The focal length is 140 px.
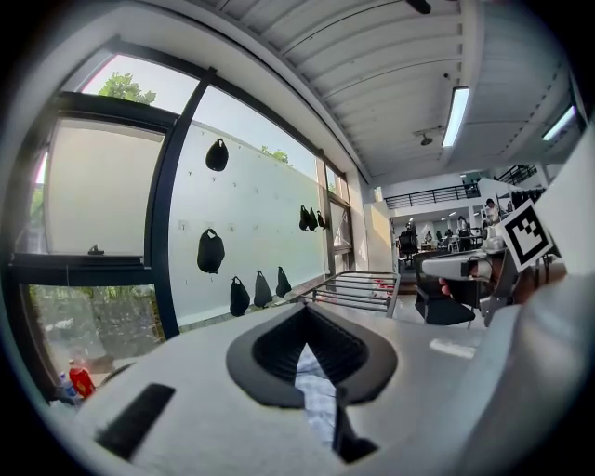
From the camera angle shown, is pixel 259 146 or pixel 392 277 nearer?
pixel 392 277

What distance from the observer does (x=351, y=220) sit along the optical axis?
254.2 cm

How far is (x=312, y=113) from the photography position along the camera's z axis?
4.107ft

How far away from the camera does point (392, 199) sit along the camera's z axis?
6.969 meters

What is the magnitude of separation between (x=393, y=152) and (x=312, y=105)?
202.2 centimetres

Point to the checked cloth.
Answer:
[314,385]

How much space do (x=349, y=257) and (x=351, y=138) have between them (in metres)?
2.096

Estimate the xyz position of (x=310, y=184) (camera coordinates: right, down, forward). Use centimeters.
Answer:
(11.1, -64.9, 171.4)

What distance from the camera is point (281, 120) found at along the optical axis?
1.291 metres

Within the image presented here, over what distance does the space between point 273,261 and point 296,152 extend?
1.283 meters

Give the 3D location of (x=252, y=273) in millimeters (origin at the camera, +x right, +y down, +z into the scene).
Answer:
(-357, 275, 952)

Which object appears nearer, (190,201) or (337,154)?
(190,201)

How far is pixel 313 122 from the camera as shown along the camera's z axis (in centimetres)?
136.7

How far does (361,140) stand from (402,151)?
0.978m

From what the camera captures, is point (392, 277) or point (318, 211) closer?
point (392, 277)

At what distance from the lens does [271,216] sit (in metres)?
1.150

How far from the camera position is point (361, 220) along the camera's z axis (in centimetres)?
243.3

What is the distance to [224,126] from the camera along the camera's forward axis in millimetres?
827
